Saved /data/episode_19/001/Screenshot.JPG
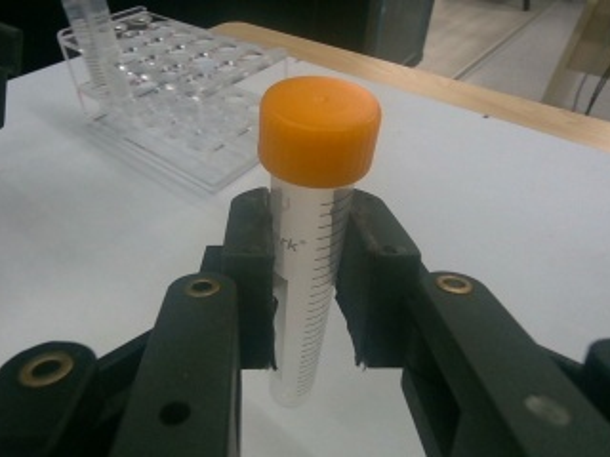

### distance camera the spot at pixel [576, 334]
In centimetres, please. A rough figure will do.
Approximately 21 cm.

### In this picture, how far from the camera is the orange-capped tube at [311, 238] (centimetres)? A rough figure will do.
The depth is 8 cm.

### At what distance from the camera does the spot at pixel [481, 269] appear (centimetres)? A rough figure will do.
The depth is 24 cm.

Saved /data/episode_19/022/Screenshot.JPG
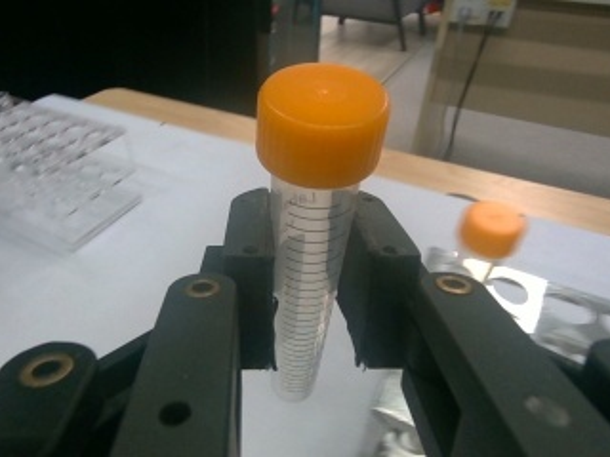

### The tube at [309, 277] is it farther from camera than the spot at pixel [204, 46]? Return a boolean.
false

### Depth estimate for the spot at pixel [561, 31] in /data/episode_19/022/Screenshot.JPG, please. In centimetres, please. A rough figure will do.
122 cm, roughly.

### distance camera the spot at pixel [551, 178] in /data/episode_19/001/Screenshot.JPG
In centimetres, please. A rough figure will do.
30 cm, roughly.

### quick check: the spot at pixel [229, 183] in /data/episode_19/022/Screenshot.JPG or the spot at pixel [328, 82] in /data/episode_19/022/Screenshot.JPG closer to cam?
the spot at pixel [328, 82] in /data/episode_19/022/Screenshot.JPG

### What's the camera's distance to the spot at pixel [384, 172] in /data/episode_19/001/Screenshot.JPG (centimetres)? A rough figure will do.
It's about 30 cm away.

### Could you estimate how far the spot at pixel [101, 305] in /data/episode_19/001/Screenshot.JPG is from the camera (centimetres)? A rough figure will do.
Looks like 21 cm.

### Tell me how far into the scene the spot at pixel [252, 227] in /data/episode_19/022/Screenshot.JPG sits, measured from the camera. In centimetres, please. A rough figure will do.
Around 8 cm.

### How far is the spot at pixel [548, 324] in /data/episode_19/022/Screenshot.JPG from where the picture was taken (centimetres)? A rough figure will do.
The camera is 19 cm from the spot at pixel [548, 324] in /data/episode_19/022/Screenshot.JPG.

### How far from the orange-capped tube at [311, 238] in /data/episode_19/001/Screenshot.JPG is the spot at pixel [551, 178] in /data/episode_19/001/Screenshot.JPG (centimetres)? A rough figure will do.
Straight line: 28 cm.

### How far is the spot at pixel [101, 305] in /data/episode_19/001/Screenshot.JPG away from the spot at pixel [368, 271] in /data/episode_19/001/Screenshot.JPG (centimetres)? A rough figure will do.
That's roughly 18 cm.

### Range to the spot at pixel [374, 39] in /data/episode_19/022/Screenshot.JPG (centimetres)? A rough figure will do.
Approximately 343 cm.

